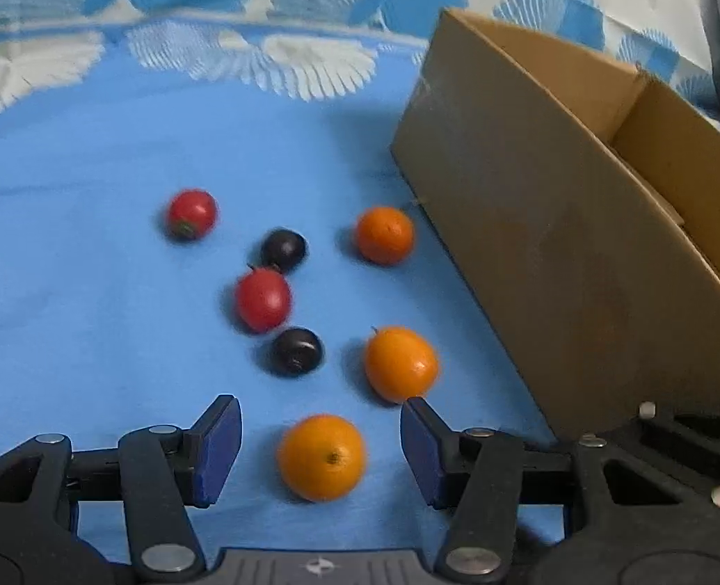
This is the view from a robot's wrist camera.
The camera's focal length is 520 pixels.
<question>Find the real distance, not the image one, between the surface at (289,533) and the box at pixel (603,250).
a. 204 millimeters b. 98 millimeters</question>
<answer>a</answer>
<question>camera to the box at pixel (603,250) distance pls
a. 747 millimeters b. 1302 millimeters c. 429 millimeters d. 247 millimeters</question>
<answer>d</answer>
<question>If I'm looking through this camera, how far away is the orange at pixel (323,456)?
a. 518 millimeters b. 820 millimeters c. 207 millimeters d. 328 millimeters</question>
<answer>c</answer>
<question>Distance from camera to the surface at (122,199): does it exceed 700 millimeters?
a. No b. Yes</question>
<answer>a</answer>
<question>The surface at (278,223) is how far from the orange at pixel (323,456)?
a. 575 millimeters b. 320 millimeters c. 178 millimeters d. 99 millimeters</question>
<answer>c</answer>
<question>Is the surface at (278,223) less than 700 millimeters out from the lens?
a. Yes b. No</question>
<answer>a</answer>
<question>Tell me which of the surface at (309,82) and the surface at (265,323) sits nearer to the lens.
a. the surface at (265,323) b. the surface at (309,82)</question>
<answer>a</answer>
